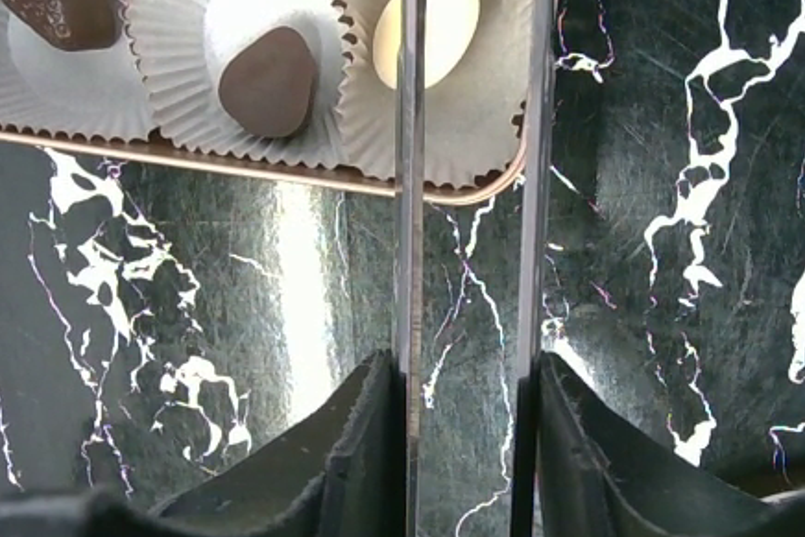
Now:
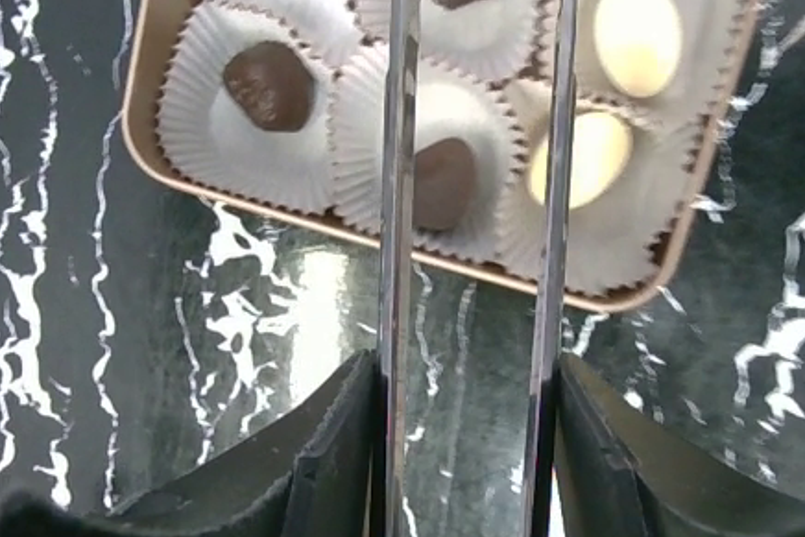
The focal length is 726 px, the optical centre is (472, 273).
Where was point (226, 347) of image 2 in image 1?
[94, 301]
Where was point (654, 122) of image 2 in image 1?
out of view
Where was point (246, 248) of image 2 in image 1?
[90, 189]
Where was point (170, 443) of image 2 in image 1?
[61, 410]
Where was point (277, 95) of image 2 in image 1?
[66, 5]
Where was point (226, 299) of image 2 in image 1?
[82, 249]
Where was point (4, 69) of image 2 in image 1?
out of view
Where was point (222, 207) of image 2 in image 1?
[53, 147]
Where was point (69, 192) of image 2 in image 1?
out of view
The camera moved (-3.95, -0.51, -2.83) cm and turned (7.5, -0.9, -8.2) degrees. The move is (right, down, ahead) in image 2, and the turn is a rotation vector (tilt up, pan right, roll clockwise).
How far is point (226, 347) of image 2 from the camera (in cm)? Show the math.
Same point in image 1: (94, 301)
Lens distortion: small
Corrected for the turn = (94, 301) rotated by (-7.5, 0.9, 8.2) degrees = (98, 342)
Parallax in x = 98 - 226 = -128 px
Pixels from centre = 98 - 472 = -374 px
Depth = (focal length * move right - pixels from centre * move ahead) / parallax = (726 * (-3.95) - (-374) * (-2.83)) / (-128) = (-2867.7 - 1058.42) / (-128) = -3926.12 / (-128) = 30.7 cm
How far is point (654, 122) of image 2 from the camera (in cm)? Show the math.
Same point in image 1: out of view, so can't triangulate
Estimated depth: about 24.8 cm
